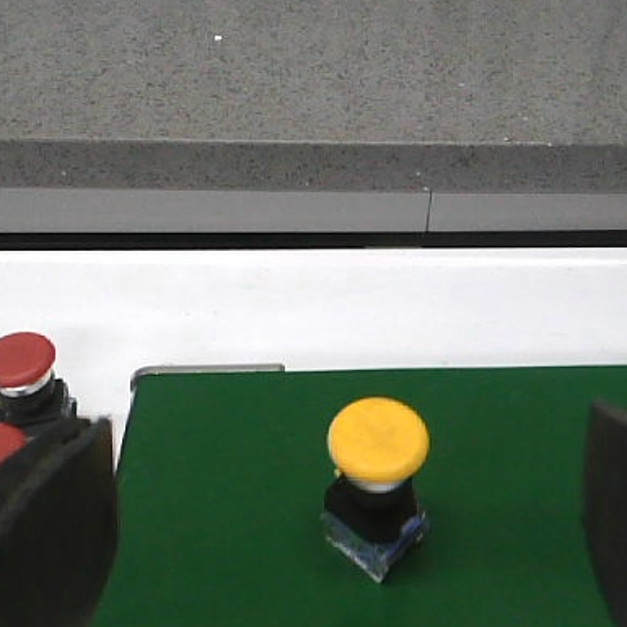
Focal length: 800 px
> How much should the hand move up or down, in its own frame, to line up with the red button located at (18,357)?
down by 112mm
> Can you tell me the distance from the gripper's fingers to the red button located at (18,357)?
348mm
